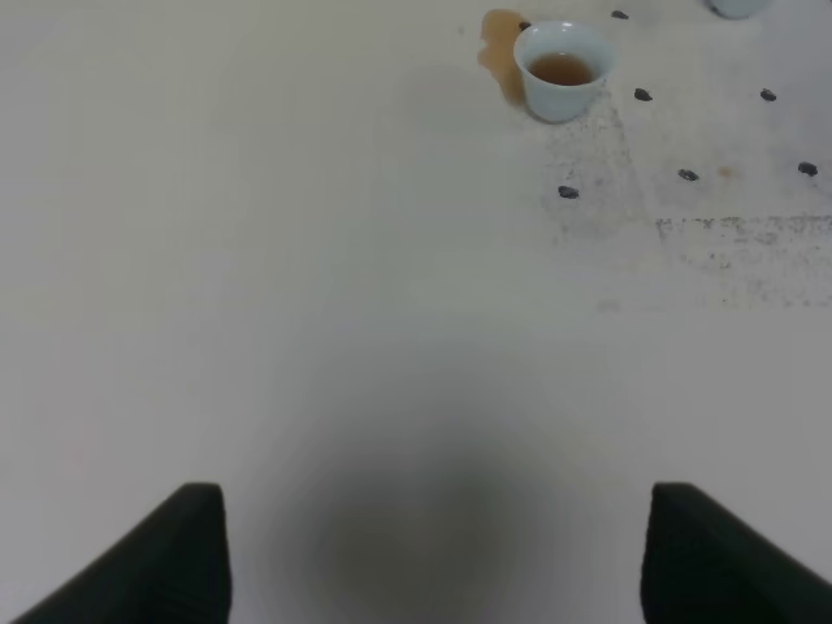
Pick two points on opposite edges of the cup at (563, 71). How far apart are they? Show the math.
Physical span ≈ 5.1 cm
Edge pixels: (520, 71), (610, 71)
Apparent span = 610 - 520 = 90 px
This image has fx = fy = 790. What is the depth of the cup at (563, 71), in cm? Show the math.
Depth = focal length * physical span / apparent span = 790 * 5.1 / 90 = 44.8 cm
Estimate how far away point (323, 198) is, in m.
0.44
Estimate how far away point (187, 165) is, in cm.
44.7
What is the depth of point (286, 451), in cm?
35.3
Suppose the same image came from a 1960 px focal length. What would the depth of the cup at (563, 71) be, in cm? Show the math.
Depth = focal length * physical span / apparent span = 1960 * 5.1 / 90 = 111.1 cm
